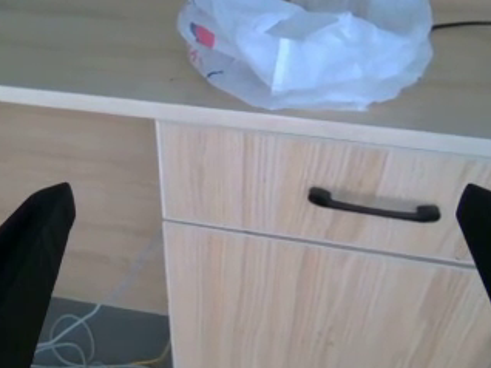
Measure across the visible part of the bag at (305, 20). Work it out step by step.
Physical span ≈ 22.0 cm
Edges: (178, 20), (431, 20)
Span in pixels = 431 - 178 = 253 px
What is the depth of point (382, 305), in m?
0.544
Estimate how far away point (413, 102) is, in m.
0.447
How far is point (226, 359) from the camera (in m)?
0.660
